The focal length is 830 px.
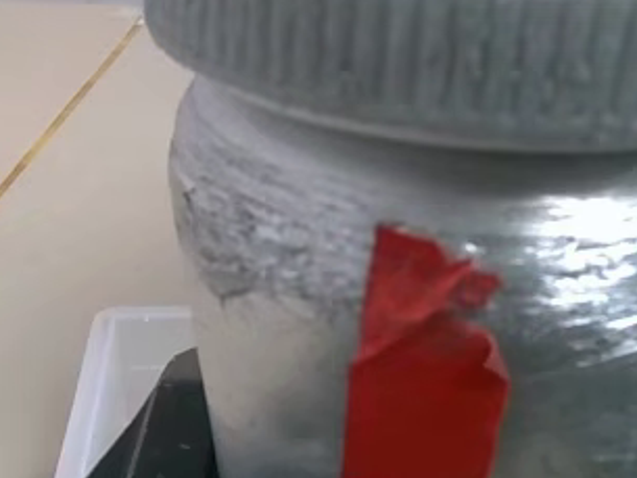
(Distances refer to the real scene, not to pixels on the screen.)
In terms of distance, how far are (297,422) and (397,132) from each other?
0.022m

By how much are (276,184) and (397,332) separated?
13mm

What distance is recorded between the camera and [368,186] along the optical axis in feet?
0.178

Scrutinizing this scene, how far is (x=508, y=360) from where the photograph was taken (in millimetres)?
53

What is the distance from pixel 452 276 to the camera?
53mm

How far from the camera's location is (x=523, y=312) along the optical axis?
53mm

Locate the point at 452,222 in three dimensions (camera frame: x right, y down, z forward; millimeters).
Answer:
(9, -1, 53)

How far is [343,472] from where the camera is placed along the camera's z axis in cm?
5.6

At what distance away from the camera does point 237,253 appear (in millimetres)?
58

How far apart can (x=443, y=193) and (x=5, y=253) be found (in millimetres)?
337

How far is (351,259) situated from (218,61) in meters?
0.016

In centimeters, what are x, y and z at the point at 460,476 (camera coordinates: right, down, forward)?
(1.0, 1.6, 5.5)

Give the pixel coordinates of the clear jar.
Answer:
[470, 433]

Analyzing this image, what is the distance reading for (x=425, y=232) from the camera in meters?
0.054

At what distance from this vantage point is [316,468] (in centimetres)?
5.9
